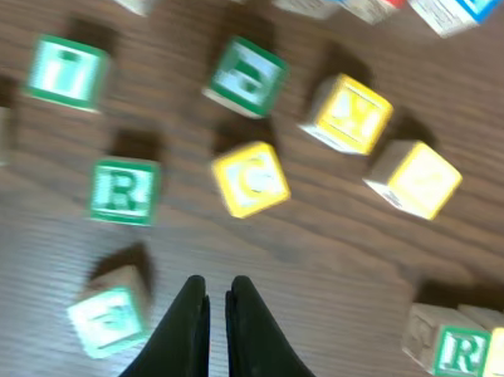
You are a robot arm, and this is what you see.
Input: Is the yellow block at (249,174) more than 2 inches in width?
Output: no
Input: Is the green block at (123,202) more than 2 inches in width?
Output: no
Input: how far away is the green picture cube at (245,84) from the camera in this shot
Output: roughly 7.9 inches
